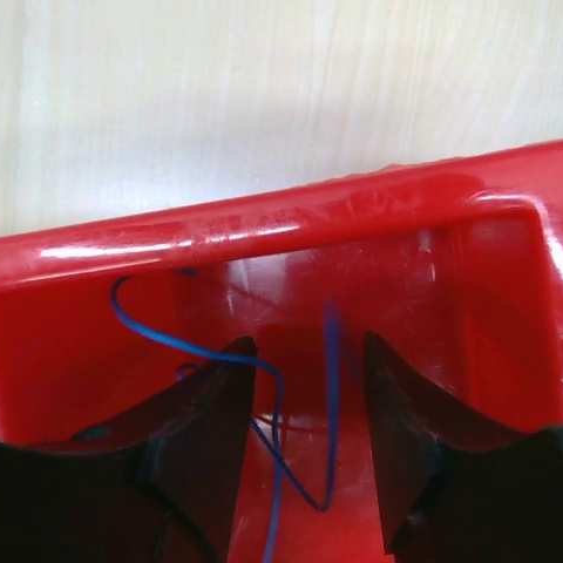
(1) depth from camera for the red bin @ (300, 223)
Solution: ~82 mm.
